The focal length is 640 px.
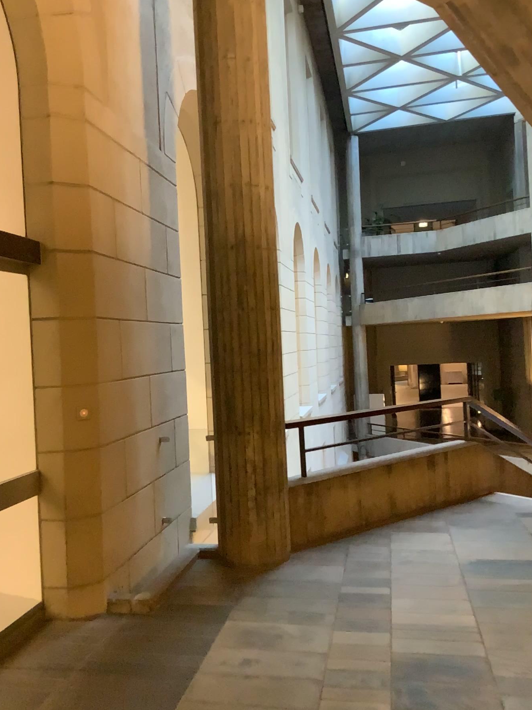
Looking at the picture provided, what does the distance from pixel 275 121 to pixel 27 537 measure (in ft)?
10.7

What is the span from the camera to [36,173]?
12.0 feet

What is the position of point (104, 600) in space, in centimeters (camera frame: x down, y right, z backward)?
(144, -95, -376)

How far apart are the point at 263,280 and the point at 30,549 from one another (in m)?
2.26

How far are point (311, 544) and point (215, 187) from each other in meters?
2.72

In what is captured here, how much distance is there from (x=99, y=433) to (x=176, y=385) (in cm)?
117

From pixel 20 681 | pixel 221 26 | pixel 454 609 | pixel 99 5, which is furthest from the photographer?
pixel 221 26

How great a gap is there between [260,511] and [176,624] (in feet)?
3.55

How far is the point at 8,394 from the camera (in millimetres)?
3872

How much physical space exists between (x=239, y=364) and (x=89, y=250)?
1.27 meters

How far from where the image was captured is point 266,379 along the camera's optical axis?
14.6 ft

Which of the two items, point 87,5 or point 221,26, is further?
point 221,26

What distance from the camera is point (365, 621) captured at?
11.4 ft

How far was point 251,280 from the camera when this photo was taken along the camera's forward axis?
4.37 m

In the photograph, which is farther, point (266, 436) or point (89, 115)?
point (266, 436)

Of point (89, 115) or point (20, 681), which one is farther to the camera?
point (89, 115)

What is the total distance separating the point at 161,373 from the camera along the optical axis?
15.4 ft

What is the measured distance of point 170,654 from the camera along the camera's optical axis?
318 centimetres

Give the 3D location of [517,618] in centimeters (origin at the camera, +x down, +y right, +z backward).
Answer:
(142, 135, -346)

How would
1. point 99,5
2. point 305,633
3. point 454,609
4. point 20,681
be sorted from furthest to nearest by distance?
point 99,5, point 454,609, point 305,633, point 20,681

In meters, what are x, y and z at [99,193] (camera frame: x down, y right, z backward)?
(-0.99, -1.02, -3.87)

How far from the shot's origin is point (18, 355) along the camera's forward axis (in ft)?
12.8

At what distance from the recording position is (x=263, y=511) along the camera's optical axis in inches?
174
